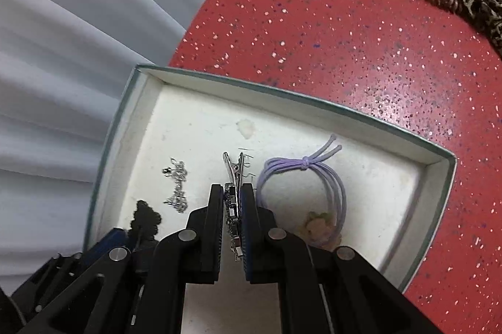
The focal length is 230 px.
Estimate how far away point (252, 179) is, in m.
0.132
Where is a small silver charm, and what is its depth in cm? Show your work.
Position in the image: (177, 173)
Edges: (174, 159), (174, 208)
Span in the image = 208 − 159 = 49 px
Actual span ≈ 3.6 cm
Distance from the camera = focal length × actual span / span in the image = 230 × 3.6 / 49 = 16.9 cm
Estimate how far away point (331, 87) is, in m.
0.125
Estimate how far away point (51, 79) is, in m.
0.224
